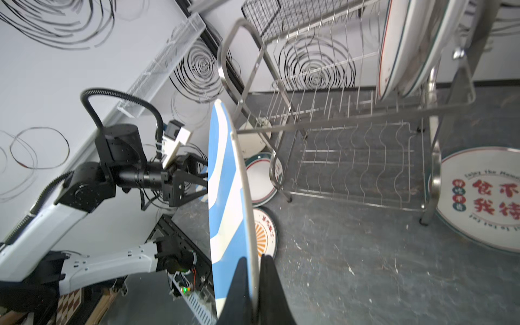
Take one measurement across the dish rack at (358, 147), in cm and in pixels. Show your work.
True size: about 32.4 cm
Opposite edges: (219, 71), (463, 113)
Apparent size = sqrt((463 - 219)^2 + (113 - 71)^2) = 248 px
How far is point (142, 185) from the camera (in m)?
0.376
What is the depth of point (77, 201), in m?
0.337
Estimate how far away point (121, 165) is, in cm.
36.3
